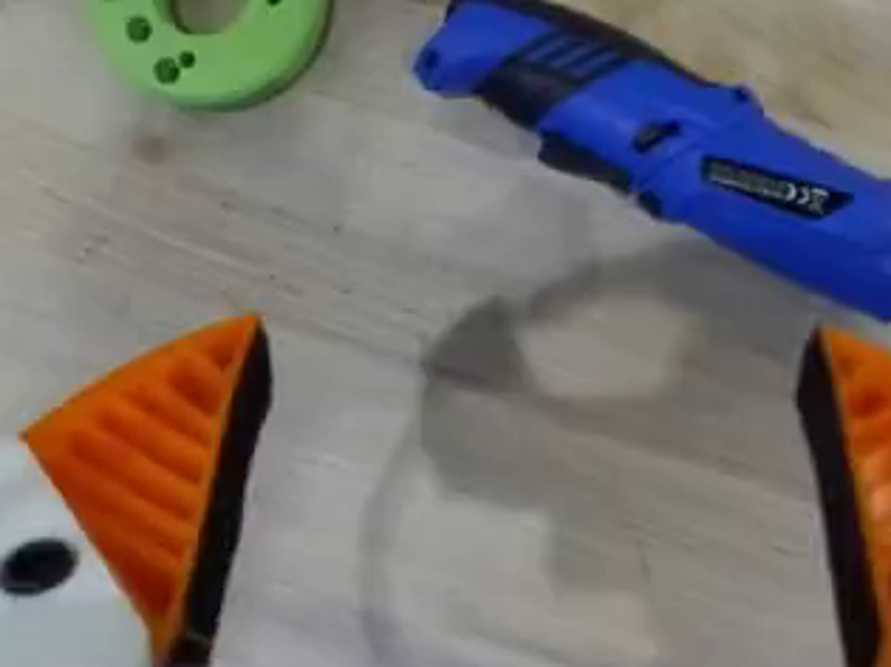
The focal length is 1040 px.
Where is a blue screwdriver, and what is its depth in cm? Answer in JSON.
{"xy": [666, 134], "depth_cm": 35.6}
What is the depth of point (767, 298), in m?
0.393
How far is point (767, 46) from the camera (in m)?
0.394
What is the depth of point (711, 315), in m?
0.394
